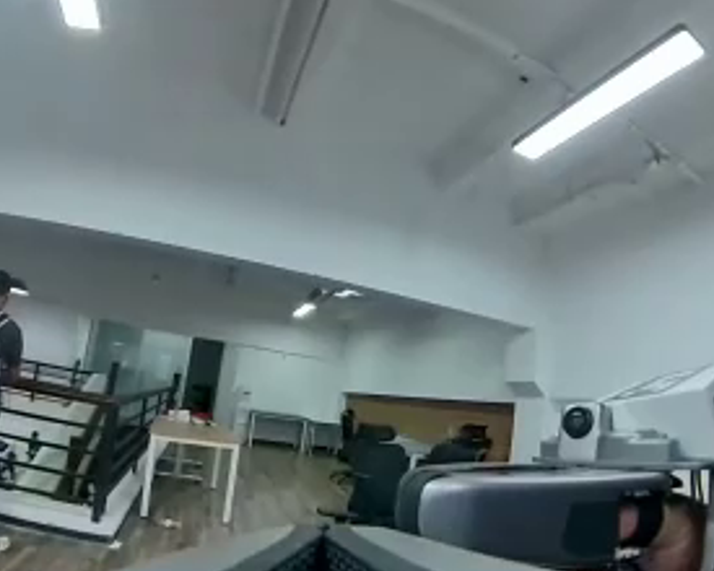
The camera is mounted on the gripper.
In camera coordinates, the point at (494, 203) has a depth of 379 centimetres.
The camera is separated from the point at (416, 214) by 342 centimetres.
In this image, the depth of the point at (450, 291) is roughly 336 centimetres.
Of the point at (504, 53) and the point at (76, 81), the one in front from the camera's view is the point at (504, 53).
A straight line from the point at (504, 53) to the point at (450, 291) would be 193 centimetres long.
